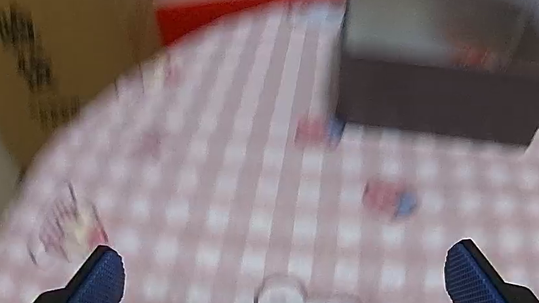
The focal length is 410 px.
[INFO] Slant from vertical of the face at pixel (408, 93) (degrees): 1
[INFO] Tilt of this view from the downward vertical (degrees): 40
